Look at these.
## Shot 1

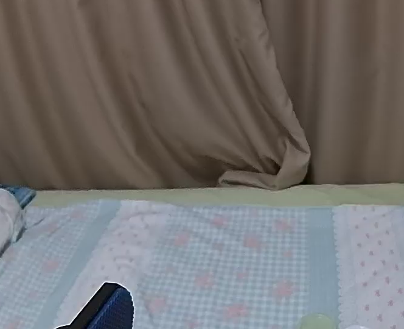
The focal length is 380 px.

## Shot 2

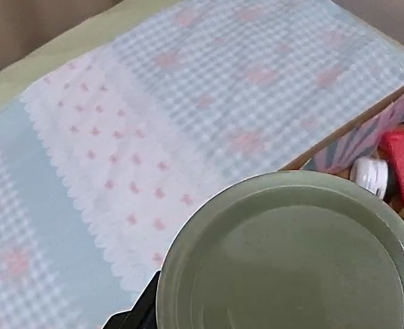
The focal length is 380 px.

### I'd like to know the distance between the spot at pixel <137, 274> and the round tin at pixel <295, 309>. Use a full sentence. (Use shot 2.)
The spot at pixel <137, 274> and the round tin at pixel <295, 309> sit about 37.0 cm from each other.

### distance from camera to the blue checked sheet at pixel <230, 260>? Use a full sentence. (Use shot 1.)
In camera coordinates, the blue checked sheet at pixel <230, 260> has a depth of 84.6 cm.

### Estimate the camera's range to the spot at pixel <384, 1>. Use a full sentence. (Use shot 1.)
The distance between the lens and the spot at pixel <384, 1> is 69.5 cm.

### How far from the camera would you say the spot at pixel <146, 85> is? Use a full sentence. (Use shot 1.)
From the lens, the spot at pixel <146, 85> is about 89.8 cm away.

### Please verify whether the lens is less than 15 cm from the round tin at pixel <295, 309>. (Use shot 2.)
Yes.

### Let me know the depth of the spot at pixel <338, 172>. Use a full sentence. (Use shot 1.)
The scene depth at the spot at pixel <338, 172> is 94.7 cm.

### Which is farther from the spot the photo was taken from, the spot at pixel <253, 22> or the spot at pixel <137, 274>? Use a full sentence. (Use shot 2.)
Of the spot at pixel <253, 22> and the spot at pixel <137, 274>, the camera is farther from the spot at pixel <253, 22>.

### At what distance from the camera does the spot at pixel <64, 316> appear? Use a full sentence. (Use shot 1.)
From where the picture was taken, the spot at pixel <64, 316> is about 76.1 cm away.

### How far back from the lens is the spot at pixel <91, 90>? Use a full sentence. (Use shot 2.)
The camera's distance to the spot at pixel <91, 90> comes out to 60.5 cm.

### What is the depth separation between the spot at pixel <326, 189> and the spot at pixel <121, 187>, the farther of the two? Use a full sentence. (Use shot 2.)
Subtracting the depth of the spot at pixel <326, 189> from that of the spot at pixel <121, 187> gives 40.6 cm.

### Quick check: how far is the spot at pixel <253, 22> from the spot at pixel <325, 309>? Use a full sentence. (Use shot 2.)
The Euclidean distance from the spot at pixel <253, 22> to the spot at pixel <325, 309> measures 67.0 cm.

